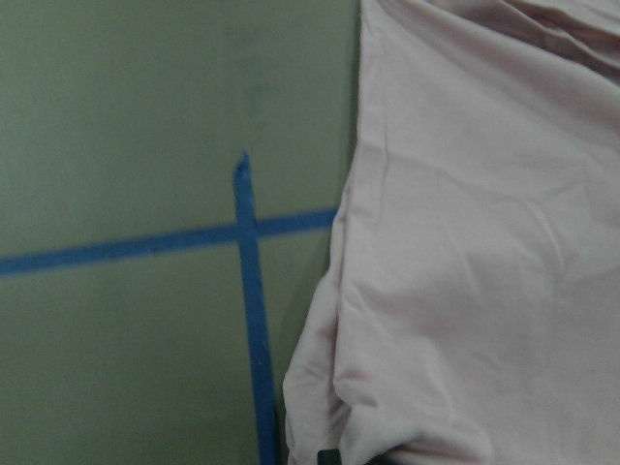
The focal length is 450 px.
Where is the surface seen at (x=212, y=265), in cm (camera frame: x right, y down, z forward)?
(-5.2, 1.6, 24.2)

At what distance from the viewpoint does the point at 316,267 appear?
0.23 m

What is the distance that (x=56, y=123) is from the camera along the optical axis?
29.0cm

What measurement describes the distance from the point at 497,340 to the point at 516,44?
0.17 metres

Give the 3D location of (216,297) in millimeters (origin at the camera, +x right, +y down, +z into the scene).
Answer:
(-49, 33, 235)

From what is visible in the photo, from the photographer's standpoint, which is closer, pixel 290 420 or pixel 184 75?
pixel 290 420

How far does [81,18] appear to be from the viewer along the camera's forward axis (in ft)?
1.05

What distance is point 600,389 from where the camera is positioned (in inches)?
7.86

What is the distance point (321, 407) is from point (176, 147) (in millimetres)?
170

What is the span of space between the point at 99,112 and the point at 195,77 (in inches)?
2.58

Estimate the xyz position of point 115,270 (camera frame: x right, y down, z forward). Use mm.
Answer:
(-107, 20, 249)

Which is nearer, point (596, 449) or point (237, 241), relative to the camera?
point (596, 449)

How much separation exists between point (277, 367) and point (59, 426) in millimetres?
114

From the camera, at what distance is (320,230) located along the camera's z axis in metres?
0.24

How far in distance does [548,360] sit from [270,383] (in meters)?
0.13

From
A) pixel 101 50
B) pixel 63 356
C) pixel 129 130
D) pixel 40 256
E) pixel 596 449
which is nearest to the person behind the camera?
pixel 596 449

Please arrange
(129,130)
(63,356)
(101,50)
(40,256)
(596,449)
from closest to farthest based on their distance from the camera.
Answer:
1. (596,449)
2. (63,356)
3. (40,256)
4. (129,130)
5. (101,50)

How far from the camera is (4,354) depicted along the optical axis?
242 millimetres

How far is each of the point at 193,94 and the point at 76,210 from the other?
3.93 inches

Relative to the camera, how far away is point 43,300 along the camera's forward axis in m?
0.25

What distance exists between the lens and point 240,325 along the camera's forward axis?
229 mm

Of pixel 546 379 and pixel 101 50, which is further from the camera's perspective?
pixel 101 50

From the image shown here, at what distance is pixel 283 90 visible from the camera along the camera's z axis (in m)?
0.28
